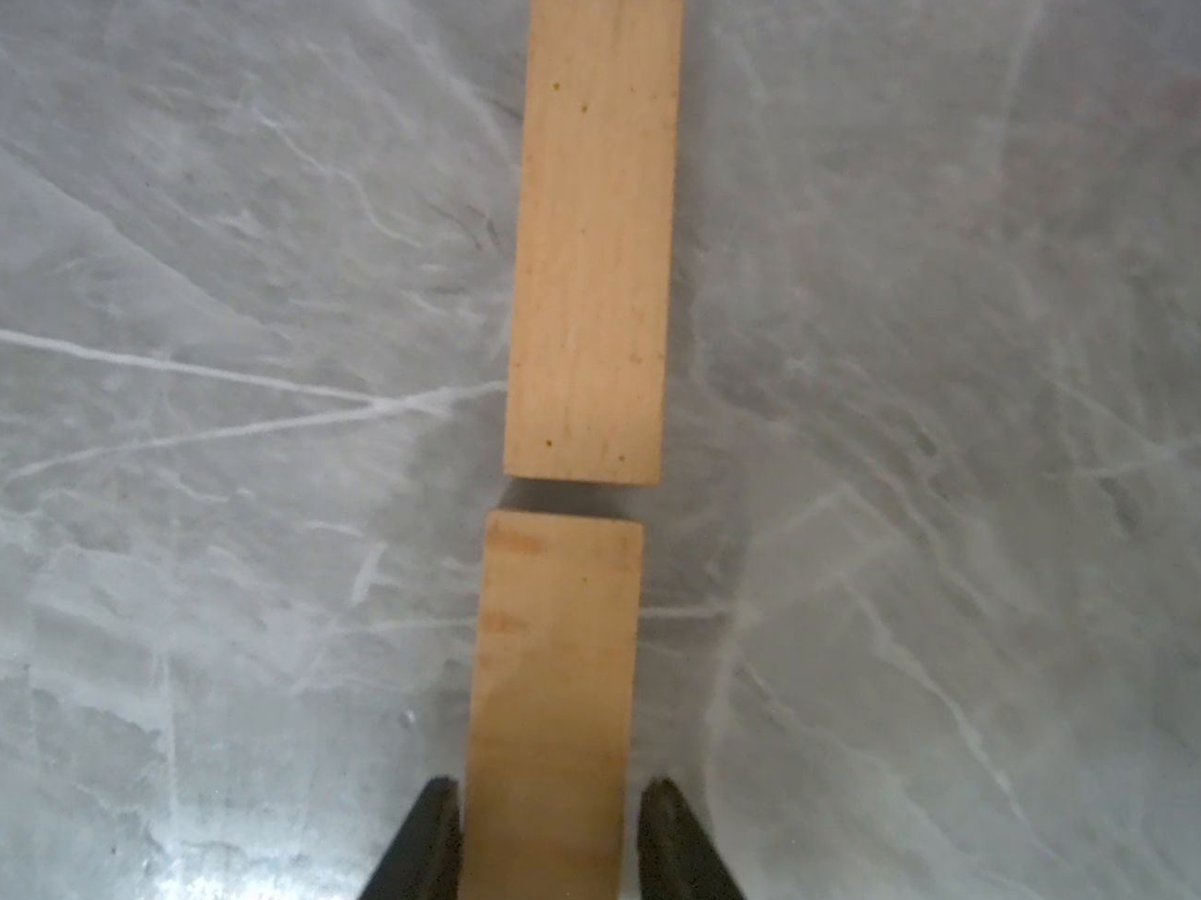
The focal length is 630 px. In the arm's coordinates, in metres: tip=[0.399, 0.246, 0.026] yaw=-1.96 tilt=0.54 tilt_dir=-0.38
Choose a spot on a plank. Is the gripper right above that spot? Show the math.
Plank: at (600, 81)
Where the gripper would land: (547, 814)
Offset right in the image ≈ 0.008 m
Offset up in the image ≈ 0.107 m
Image right, in the arm's axes = (cos(yaw), sin(yaw)) = (cos(-1.96), sin(-1.96)) = (-0.379, -0.925)
Image up, in the arm's axes = (-sin(yaw), cos(yaw)) = (0.925, -0.379)
Move = offset right × image right + offset up × image up = 0.008 × (-0.379, -0.925) + 0.107 × (0.925, -0.379) = (0.096, -0.048) m
Target = tip + move = (0.399, 0.246) + (0.096, -0.048) = (0.495, 0.198) m
Distance to move = √(0.096² + (-0.048)²) = 0.107 m
Lined up (within 0.02 m)? 0.107 ≥ 0.02, so no
